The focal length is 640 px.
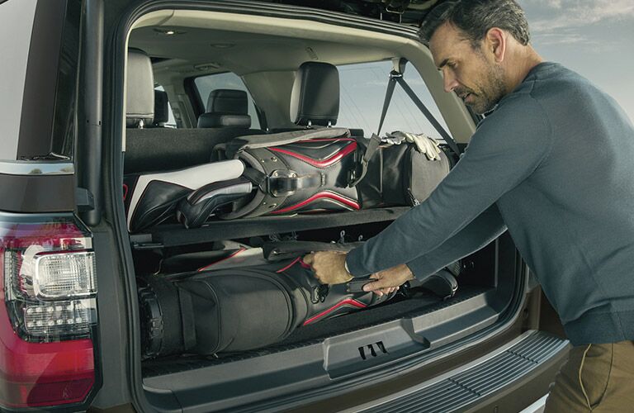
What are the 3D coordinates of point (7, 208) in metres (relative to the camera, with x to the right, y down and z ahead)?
(-0.64, 0.00, 1.31)

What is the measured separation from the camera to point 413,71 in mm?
2795

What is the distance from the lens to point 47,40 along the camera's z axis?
1382mm

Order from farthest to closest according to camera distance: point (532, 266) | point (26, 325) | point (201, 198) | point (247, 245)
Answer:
1. point (247, 245)
2. point (201, 198)
3. point (532, 266)
4. point (26, 325)

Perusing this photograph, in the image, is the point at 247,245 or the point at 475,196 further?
the point at 247,245

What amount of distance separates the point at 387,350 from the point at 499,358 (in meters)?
0.41

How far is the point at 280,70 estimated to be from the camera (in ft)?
13.0

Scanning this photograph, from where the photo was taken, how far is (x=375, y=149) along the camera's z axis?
2.40m

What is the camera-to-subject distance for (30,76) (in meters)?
1.39

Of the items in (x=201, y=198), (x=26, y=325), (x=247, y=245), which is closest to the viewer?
(x=26, y=325)

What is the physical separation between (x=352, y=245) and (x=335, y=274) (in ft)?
1.60

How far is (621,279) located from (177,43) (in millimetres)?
2817

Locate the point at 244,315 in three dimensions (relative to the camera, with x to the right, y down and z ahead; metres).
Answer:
(-0.21, 0.31, 1.84)

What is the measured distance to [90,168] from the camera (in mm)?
1446

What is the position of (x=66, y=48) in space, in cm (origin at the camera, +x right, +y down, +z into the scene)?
(-55, -35, 140)

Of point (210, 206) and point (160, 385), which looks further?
point (210, 206)

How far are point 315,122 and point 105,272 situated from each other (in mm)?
1461

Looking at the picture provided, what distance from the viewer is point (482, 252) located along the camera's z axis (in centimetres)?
257

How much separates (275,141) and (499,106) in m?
1.03

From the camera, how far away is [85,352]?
4.36 ft

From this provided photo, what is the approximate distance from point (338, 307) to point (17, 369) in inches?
43.7

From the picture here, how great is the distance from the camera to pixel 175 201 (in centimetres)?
201
